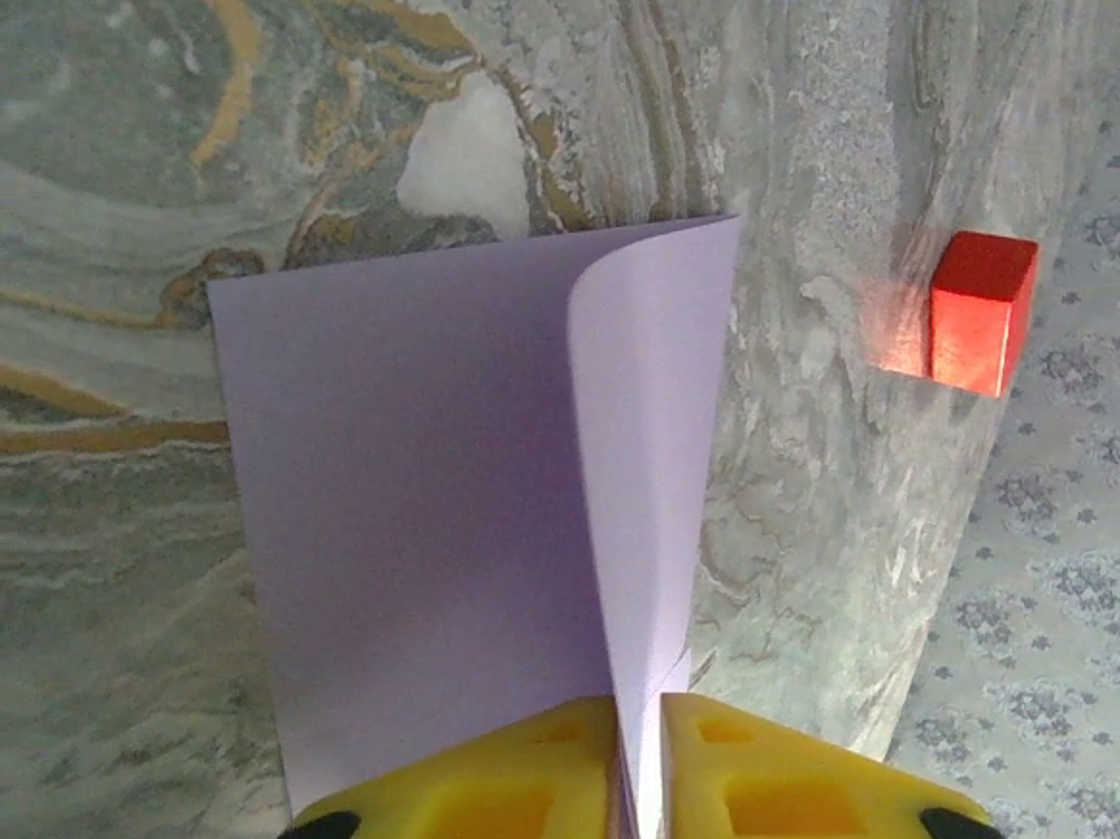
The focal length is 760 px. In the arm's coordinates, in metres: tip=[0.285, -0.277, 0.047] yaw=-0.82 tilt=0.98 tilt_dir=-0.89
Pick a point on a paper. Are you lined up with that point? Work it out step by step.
Paper: pixel (424, 507)
Where the gripper would land if lowered vertically: (461, 641)
Gap right in the image ≈ -0.002 m
Gap up in the image ≈ 0.024 m
Image right, in the arm's axes = (cos(yaw), sin(yaw)) = (cos(-0.82), sin(-0.82)) = (0.682, -0.731)
Image up, in the arm's axes = (-sin(yaw), cos(yaw)) = (0.731, 0.682)
Move = gap right × image right + gap up × image up = -0.002 × (0.682, -0.731) + 0.024 × (0.731, 0.682) = (0.016, 0.018) m
Target = tip + move = (0.285, -0.277) + (0.016, 0.018) = (0.301, -0.259) m
Length of the move = √(0.016² + 0.018²) = 0.024 m
Lined up (within 0.02 m)? 0.024 ≥ 0.02, so no
